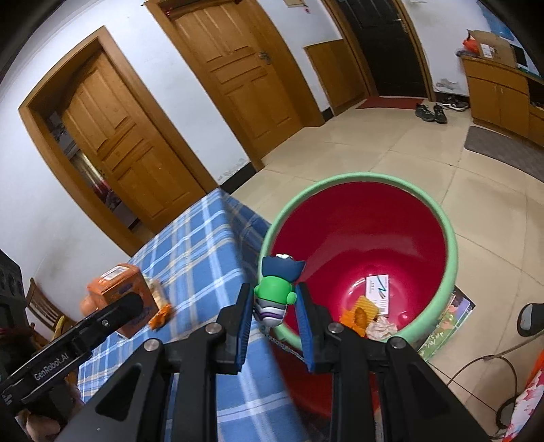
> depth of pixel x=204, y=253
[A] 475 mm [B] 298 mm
[B] 298 mm
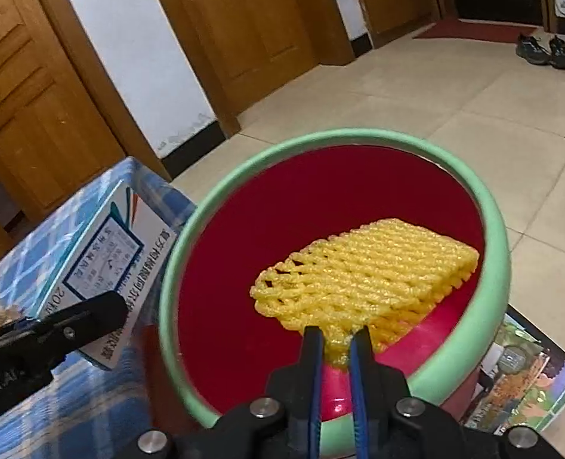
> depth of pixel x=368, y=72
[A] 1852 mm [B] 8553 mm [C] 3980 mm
[A] 1852 mm
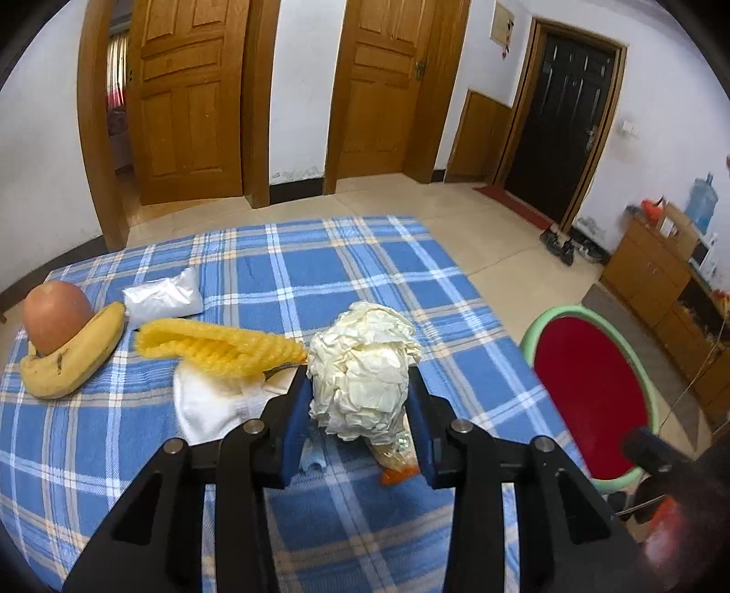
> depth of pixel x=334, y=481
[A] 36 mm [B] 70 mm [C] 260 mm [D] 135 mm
[D] 135 mm
